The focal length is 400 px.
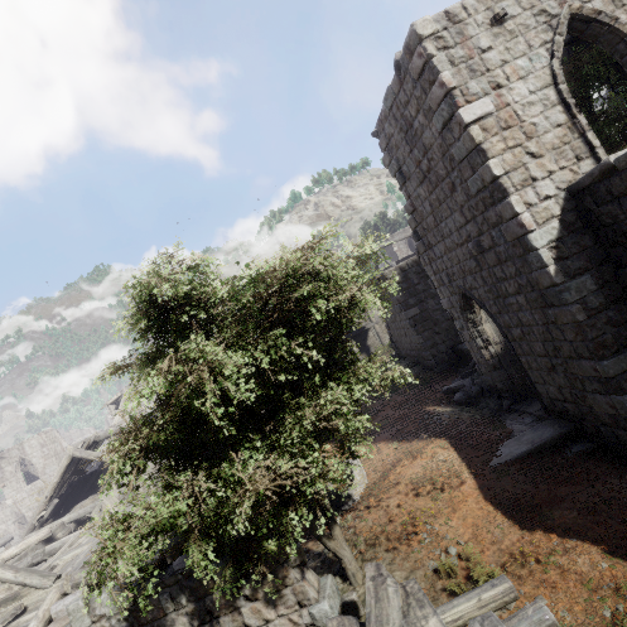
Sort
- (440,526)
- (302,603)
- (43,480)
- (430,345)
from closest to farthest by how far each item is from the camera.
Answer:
1. (302,603)
2. (440,526)
3. (430,345)
4. (43,480)

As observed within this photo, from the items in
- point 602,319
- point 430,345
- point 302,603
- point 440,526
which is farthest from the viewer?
point 430,345

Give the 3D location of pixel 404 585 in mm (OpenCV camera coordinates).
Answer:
(1314, 4041, 6048)

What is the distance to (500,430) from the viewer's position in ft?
39.3

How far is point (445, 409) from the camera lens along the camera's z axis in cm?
1506

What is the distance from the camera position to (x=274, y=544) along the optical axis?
6.84m

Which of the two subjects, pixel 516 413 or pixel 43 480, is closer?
pixel 516 413

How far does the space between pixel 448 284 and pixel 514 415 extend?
4.41 m

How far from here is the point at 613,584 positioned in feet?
21.9

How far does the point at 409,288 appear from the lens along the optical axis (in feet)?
63.5

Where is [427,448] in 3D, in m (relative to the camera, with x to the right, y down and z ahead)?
(3.24, 3.94, 12.01)

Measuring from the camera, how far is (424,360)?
2001cm

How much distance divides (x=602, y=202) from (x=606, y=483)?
5.50 meters

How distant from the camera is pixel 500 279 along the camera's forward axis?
10.4 metres

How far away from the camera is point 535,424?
11483 mm

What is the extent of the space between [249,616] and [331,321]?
5.27 m

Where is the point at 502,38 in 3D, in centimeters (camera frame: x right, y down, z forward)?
(391, -575, 891)

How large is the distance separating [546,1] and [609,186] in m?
4.43

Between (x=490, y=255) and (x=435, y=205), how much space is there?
88.2 inches

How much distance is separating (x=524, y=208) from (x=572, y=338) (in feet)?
9.64

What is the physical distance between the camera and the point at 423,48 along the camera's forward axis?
8847mm

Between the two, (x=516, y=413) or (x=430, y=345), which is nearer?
(x=516, y=413)

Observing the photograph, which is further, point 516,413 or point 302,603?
point 516,413
